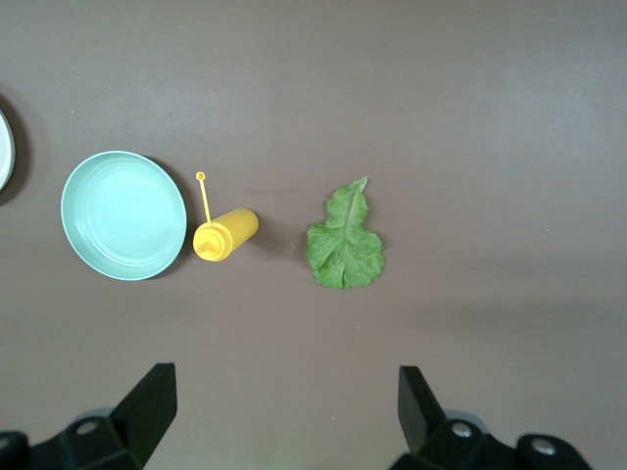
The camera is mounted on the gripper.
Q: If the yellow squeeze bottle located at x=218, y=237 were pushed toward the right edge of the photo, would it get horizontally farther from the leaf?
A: No.
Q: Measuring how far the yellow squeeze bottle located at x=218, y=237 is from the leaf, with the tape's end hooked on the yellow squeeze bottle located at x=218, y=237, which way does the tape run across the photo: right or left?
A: Right.
